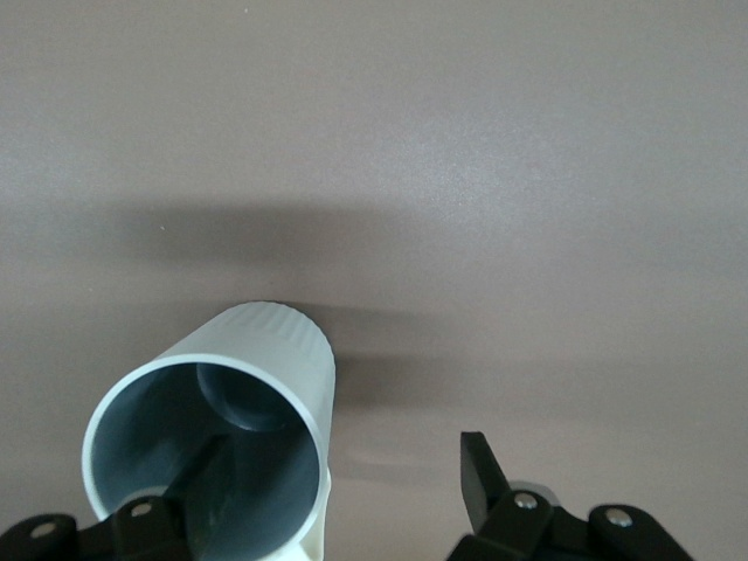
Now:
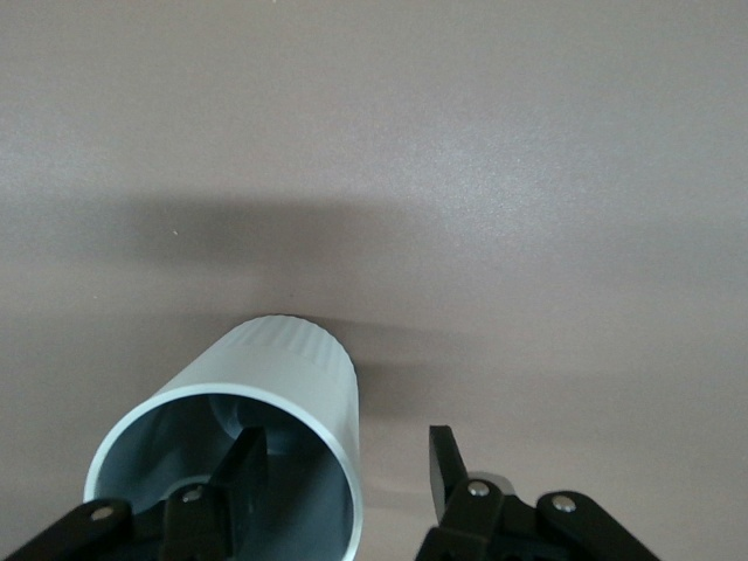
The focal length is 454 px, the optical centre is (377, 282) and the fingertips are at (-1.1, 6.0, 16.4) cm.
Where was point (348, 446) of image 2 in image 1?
[323, 426]
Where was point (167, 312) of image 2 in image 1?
[157, 301]
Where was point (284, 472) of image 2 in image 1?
[268, 446]
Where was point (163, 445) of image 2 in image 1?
[153, 418]
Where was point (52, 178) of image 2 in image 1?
[47, 180]
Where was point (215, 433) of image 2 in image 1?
[202, 407]
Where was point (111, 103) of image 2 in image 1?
[99, 109]
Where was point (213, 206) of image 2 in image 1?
[197, 202]
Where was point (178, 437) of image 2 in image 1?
[168, 412]
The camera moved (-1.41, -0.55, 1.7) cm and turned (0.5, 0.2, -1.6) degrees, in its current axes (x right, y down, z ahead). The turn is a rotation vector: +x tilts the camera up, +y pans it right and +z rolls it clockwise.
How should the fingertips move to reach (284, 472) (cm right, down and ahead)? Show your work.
In image 1: (268, 446)
Lens distortion: small
With the camera's turn undone = (268, 446) rotated by (-0.5, -0.2, 1.6) degrees = (261, 447)
Disparity in y = 447 - 472 = -25 px
Pixels from centre = 447 - 282 = 165 px
Depth = (focal length × move down - pixels from centre × move ahead) / disparity = (454 × (-0.55) - 165 × 1.7) / (-25) = (-249.7 - 280.5) / (-25) = -530.2 / (-25) = 21.2 cm
Right of the camera = (x - centre x) × depth / focal length = (284 - 377) × 21.2 / 454 = -4.3 cm
Down from the camera = (y - centre y) × depth / focal length = (472 - 282) × 21.2 / 454 = 8.9 cm
Offset = (right, down, depth) - fingertips = (-4.3, 8.9, 21.2) - (-1.1, 6.0, 16.4) = (-3.2, 2.9, 4.8) cm
Between the fingers? no
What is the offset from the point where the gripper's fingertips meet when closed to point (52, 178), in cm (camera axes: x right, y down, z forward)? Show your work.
In image 1: (47, 180)
Lens distortion: small
With the camera's turn undone = (47, 180) rotated by (-0.5, -0.2, 1.6) degrees = (48, 175)
Disparity in x = 48 - 52 = -4 px, too small to triangulate
Estimated depth ≈ 21.0 cm
Right of the camera ≈ -15.2 cm
Down from the camera ≈ -4.9 cm
Offset = (right, down, depth) - fingertips = (-15.2, -4.9, 21.0) - (-1.1, 6.0, 16.4) = (-14.1, -10.9, 4.6) cm
Between the fingers? no
